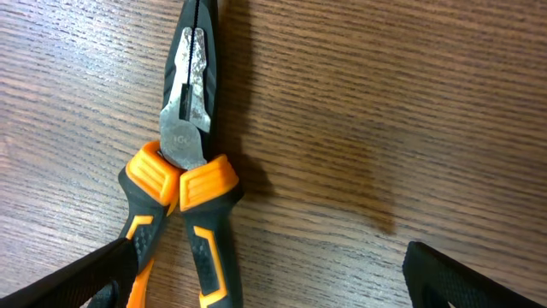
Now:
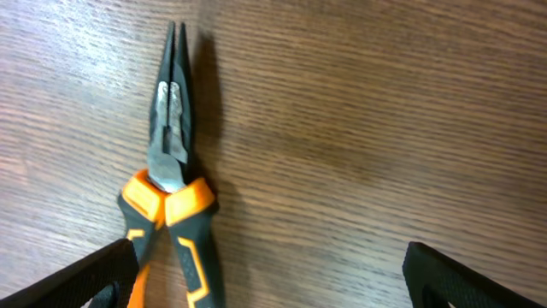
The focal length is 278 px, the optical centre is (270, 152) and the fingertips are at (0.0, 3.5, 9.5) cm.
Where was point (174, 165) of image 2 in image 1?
[194, 135]
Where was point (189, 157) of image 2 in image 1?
[211, 127]
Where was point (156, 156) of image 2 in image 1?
[171, 122]
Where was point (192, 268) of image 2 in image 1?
[209, 264]
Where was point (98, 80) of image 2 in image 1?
[96, 39]
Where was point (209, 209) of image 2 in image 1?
[232, 193]
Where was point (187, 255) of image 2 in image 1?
[203, 248]
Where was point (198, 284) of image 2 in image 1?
[215, 284]
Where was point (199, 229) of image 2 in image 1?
[219, 218]
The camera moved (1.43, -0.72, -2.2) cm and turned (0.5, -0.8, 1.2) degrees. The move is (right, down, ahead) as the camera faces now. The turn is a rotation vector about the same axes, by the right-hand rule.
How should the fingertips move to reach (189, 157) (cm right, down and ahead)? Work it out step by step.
Match in image 1: (211, 127)
Lens distortion: small
Without the rotation = (211, 127) rotated by (-0.5, 0.8, -1.2) degrees = (215, 131)
Disparity in x = 215 - 189 = 26 px
Pixels from centre = 215 - 270 = -55 px
Depth = (focal length * move right - pixels from centre * move ahead) / disparity = (278 * 1.43 - (-55) * (-2.2)) / 26 = (397.54 - 121) / 26 = 276.54 / 26 = 10.6 cm
Right of the camera = (x - centre x) * depth / focal length = (189 - 270) * 10.6 / 278 = -3.1 cm
Down from the camera = (y - centre y) * depth / focal length = (157 - 152) * 10.6 / 278 = 0.2 cm
Offset = (right, down, depth) - fingertips = (-3.1, 0.2, 10.6) - (0.0, 3.5, 9.5) = (-3.1, -3.3, 1.1) cm
Between the fingers? no
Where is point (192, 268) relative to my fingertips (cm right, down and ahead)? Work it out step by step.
Match in image 1: (209, 264)
Lens distortion: small
Without the rotation = (209, 264) rotated by (-0.5, 0.8, -1.2) degrees = (215, 268)
Disparity in x = 215 - 192 = 23 px
Pixels from centre = 215 - 270 = -55 px
Depth = (focal length * move right - pixels from centre * move ahead) / disparity = (278 * 1.43 - (-55) * (-2.2)) / 23 = (397.54 - 121) / 23 = 276.54 / 23 = 12.0 cm
Right of the camera = (x - centre x) * depth / focal length = (192 - 270) * 12.0 / 278 = -3.4 cm
Down from the camera = (y - centre y) * depth / focal length = (268 - 152) * 12.0 / 278 = 5.0 cm
Offset = (right, down, depth) - fingertips = (-3.4, 5.0, 12.0) - (0.0, 3.5, 9.5) = (-3.4, 1.5, 2.5) cm
Between the fingers? no
